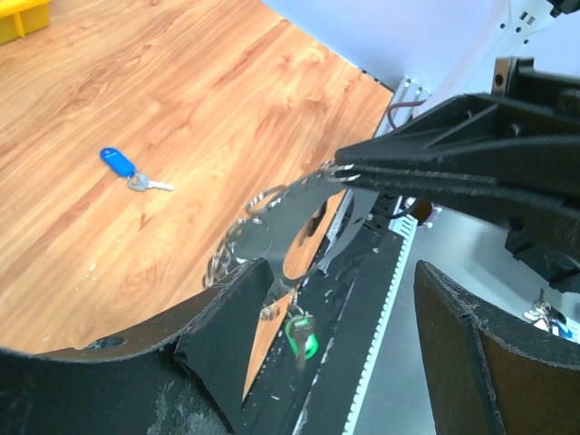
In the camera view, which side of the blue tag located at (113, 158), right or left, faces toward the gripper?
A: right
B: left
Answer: A: right
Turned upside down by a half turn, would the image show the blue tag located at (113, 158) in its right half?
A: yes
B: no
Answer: A: yes
